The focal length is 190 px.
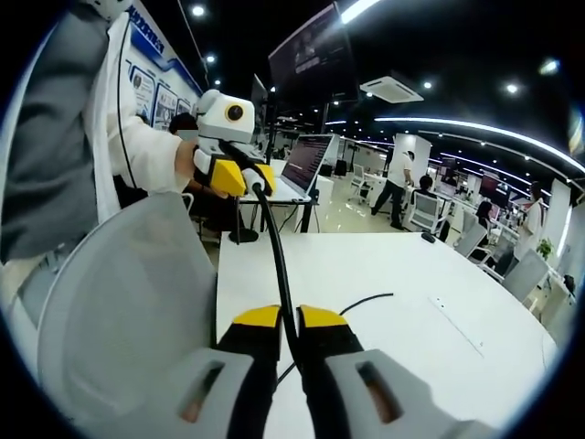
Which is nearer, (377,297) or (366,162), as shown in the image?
(377,297)

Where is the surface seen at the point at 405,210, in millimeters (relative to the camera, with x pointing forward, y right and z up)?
(3322, 2233, 192)

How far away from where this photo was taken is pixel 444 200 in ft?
8.708

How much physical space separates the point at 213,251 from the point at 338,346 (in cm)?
190.3

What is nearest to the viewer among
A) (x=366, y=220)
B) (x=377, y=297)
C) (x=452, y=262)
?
(x=377, y=297)

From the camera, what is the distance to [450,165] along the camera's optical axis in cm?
262.0

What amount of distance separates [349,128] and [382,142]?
1.136 meters

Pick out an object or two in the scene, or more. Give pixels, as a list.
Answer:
- black cable (278, 255)

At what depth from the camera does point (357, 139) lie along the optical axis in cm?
518.6

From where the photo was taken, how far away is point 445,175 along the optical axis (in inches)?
108.45

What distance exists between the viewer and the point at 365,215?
3.794 metres

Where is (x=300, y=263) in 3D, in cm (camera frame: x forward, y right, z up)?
(56.3, 2.4, -12.9)

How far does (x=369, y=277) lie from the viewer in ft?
1.750

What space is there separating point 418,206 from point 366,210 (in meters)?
1.696

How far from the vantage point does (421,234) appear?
948mm

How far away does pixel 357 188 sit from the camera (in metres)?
4.622

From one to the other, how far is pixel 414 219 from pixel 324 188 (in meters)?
1.593

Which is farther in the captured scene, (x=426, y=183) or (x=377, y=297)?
(x=426, y=183)
